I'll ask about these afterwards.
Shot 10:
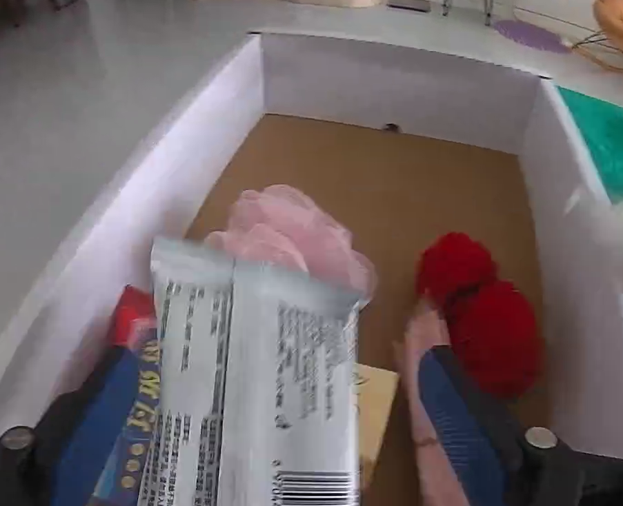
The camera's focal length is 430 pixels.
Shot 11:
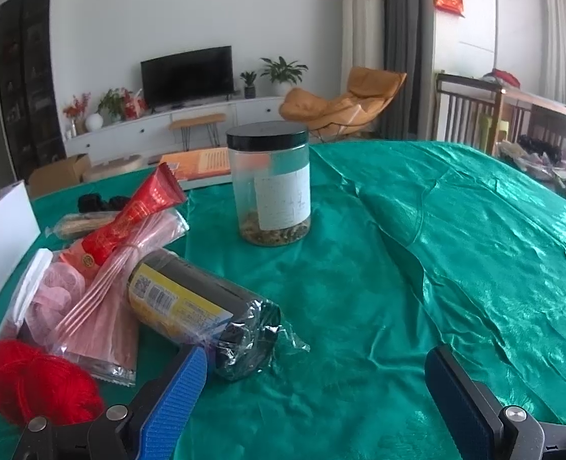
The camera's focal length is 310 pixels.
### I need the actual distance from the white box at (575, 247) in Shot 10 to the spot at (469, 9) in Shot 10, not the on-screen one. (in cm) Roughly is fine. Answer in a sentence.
A string stretched from the white box at (575, 247) in Shot 10 to the spot at (469, 9) in Shot 10 would measure 274 cm.

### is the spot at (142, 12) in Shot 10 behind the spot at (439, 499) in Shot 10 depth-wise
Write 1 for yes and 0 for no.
1

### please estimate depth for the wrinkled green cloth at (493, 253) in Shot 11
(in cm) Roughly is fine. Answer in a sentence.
From where the picture was taken, the wrinkled green cloth at (493, 253) in Shot 11 is about 30 cm away.

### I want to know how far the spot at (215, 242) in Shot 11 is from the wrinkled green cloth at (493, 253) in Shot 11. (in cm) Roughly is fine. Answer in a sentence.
In the real scene, the spot at (215, 242) in Shot 11 and the wrinkled green cloth at (493, 253) in Shot 11 are separated by 32 cm, point to point.

